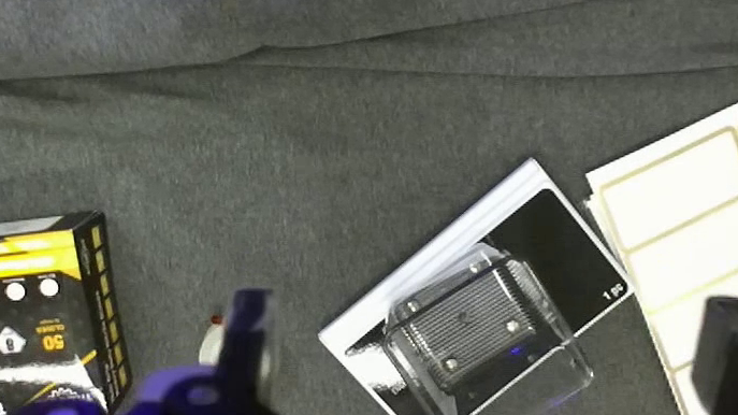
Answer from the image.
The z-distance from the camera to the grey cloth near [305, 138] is 54cm.
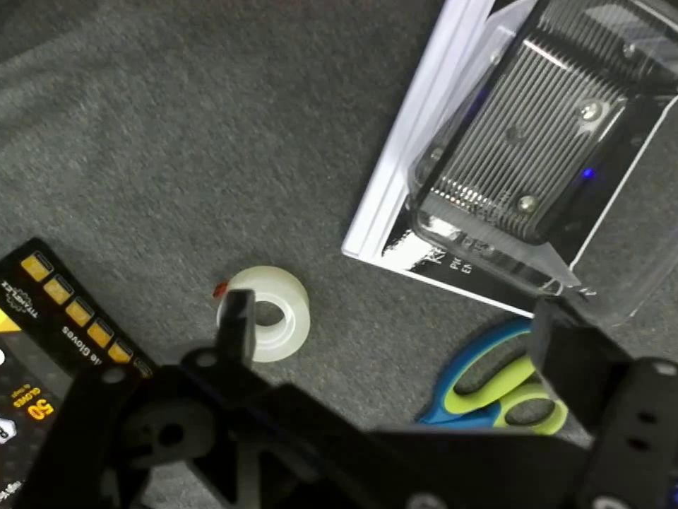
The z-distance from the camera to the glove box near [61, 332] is 27cm.
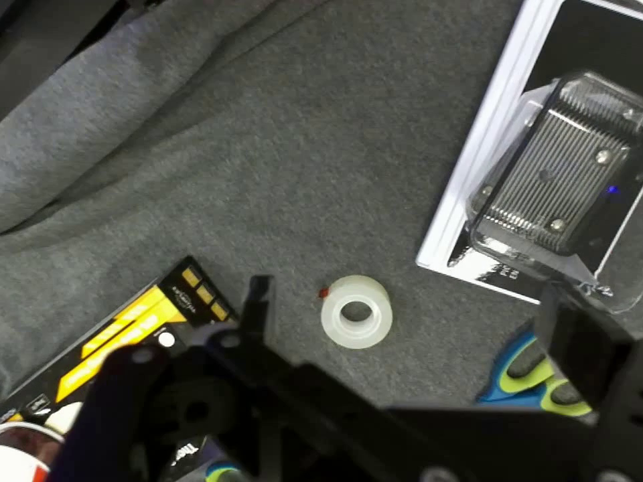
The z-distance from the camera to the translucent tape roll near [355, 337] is 38cm.
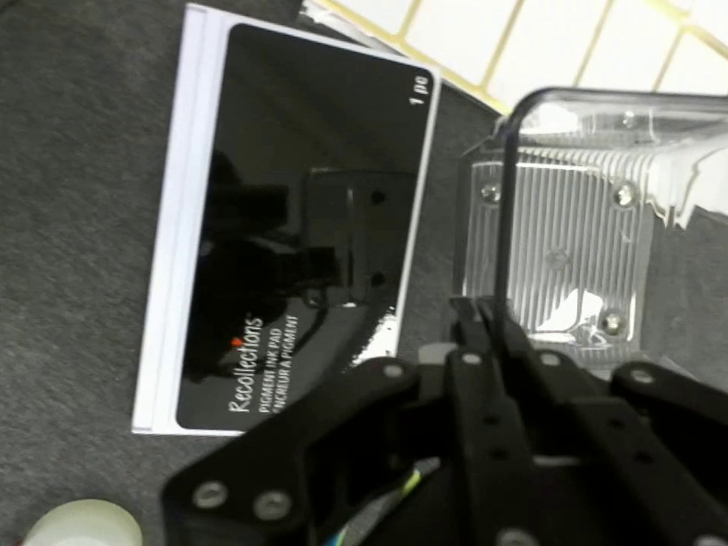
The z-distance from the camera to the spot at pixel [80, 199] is 26cm.
